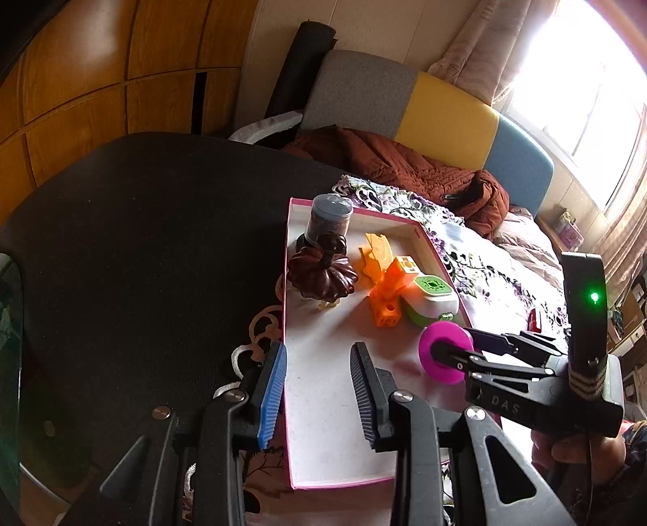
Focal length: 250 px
depth at pixel (168, 279):
8.6 inches.
pixel (200, 353) depth value:
7.2 inches.
camera-to-pixel (473, 211) distance:
24.7 inches.
sensor-to-pixel (154, 333) distance:
7.1 inches.
pixel (415, 382) camera range:
8.0 inches.
pixel (390, 422) depth value:
2.8 inches.
lens-to-pixel (396, 323) distance:
9.1 inches.
